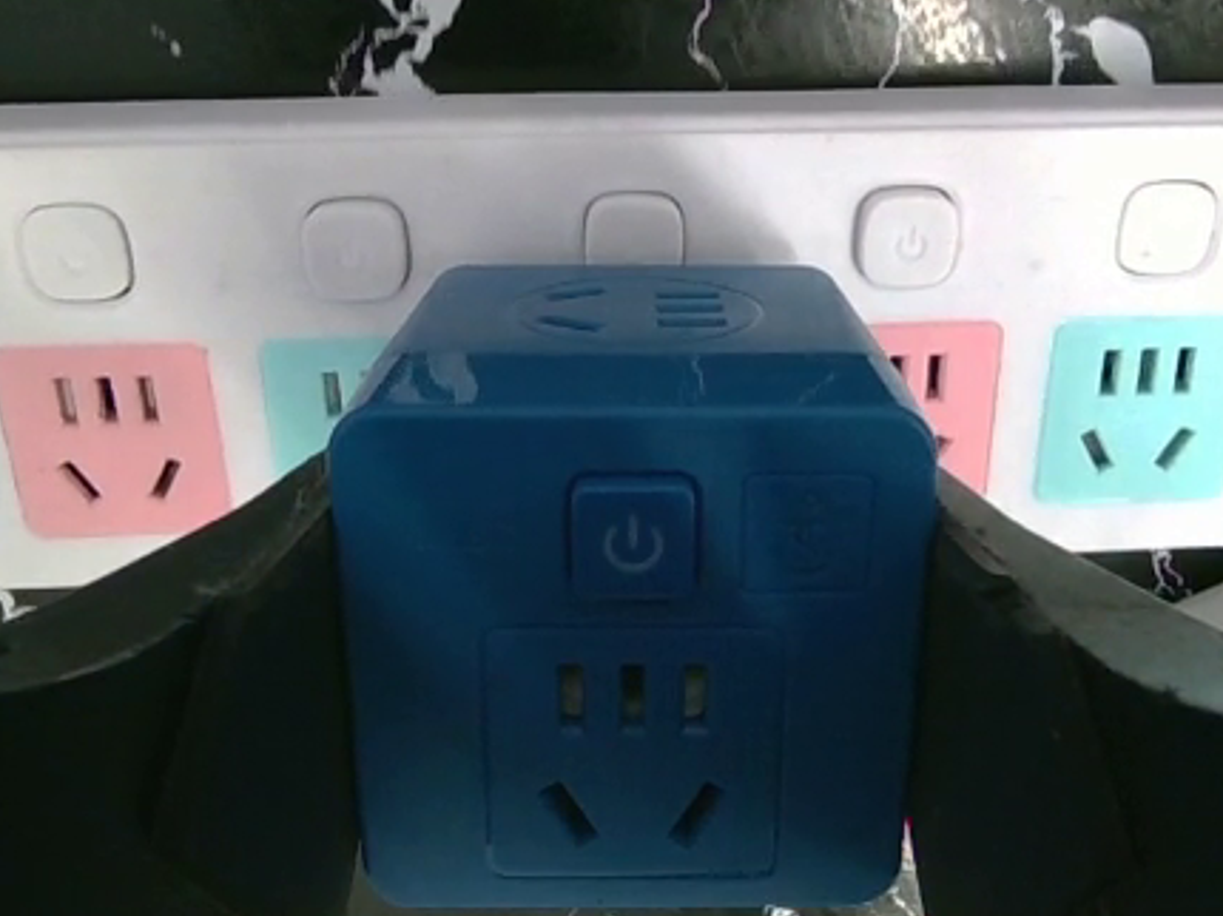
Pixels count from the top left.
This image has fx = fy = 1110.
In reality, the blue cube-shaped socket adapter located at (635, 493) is 0.058 metres wide.
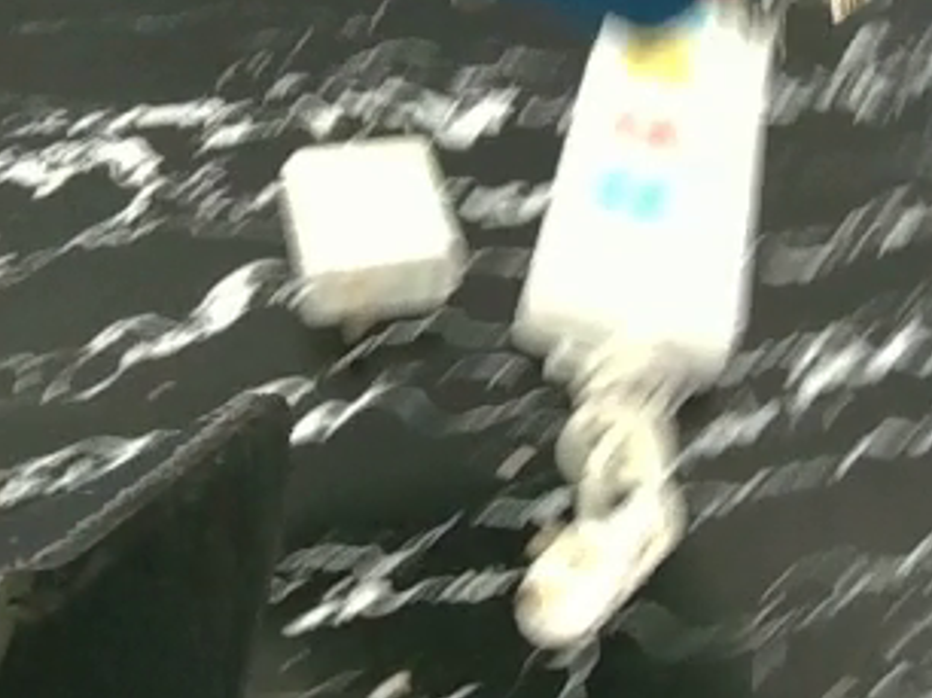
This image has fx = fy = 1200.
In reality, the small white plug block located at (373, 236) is 0.059 metres wide.
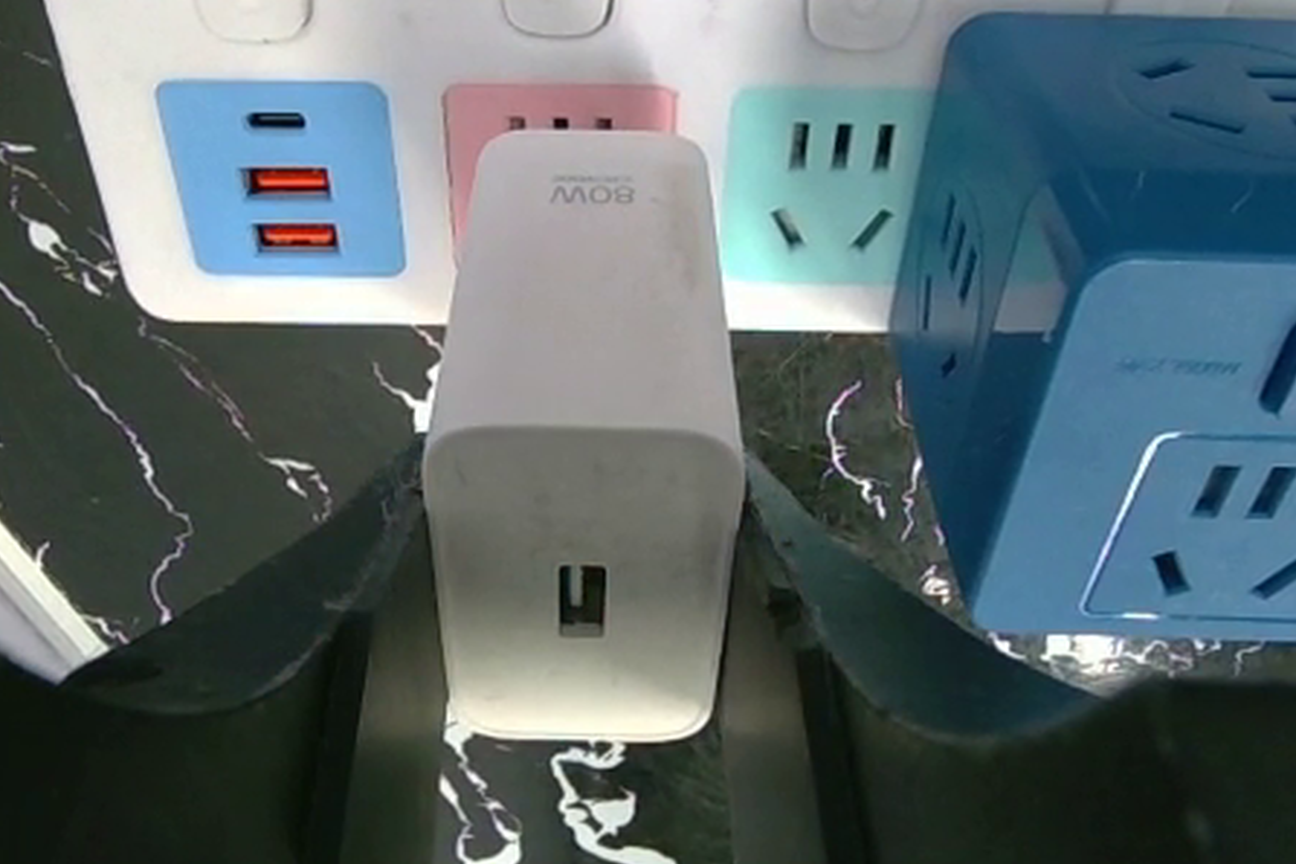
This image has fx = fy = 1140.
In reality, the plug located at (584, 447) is 0.030 metres wide.
